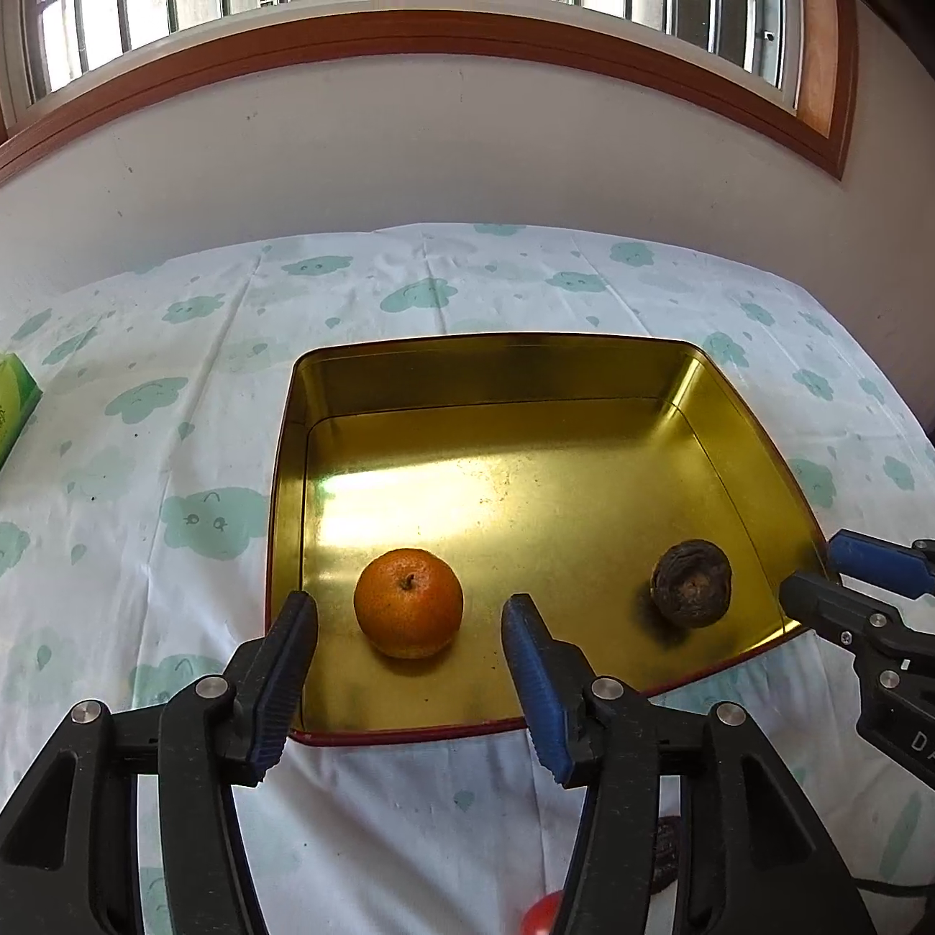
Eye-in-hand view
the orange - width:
41 millimetres
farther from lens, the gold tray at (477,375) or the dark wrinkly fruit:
the gold tray
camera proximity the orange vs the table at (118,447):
the orange
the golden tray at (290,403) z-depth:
191 millimetres
